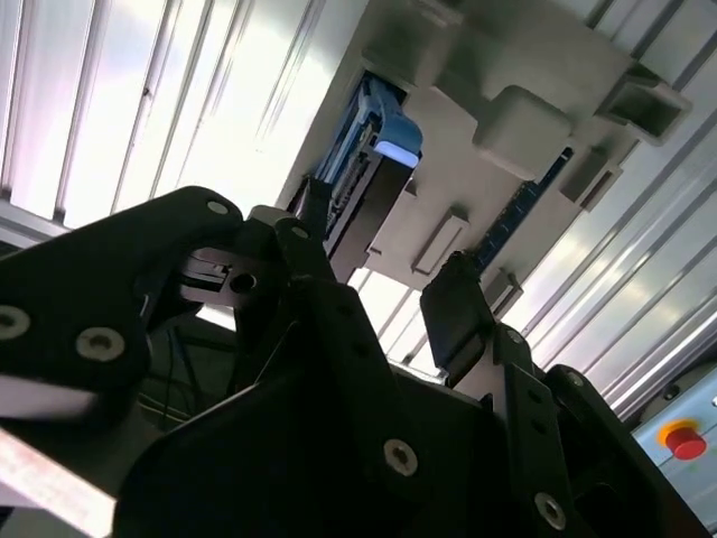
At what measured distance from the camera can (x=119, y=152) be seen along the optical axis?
324 millimetres

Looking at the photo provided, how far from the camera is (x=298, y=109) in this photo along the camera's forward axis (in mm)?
309

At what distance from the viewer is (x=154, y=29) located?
28.4cm

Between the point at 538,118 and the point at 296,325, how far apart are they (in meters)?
0.133

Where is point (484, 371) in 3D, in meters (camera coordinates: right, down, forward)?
(0.032, 0.026, 0.111)

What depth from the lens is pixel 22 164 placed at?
0.328 metres

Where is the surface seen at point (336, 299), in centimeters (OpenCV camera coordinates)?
(-0.4, 0.7, 9.0)

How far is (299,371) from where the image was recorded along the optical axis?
0.081 m

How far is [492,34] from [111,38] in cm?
24.6

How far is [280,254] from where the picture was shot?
10.3 centimetres

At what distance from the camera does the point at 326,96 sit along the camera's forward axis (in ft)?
0.990

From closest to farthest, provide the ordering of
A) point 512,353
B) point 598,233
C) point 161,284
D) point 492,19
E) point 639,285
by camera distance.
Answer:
point 161,284 → point 512,353 → point 492,19 → point 598,233 → point 639,285

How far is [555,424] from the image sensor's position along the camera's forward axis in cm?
8.8

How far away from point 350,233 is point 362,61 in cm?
12.6

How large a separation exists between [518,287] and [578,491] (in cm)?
27.3

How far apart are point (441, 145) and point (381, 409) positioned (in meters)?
0.273

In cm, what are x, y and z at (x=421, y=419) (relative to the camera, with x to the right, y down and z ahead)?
(1.2, 2.9, 8.4)

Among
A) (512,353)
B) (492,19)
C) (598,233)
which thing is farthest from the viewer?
(598,233)

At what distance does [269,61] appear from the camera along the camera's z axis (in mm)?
293

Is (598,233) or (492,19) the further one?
(598,233)

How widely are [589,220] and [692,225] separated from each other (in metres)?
0.086

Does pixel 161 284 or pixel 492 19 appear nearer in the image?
pixel 161 284

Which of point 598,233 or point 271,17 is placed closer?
point 271,17
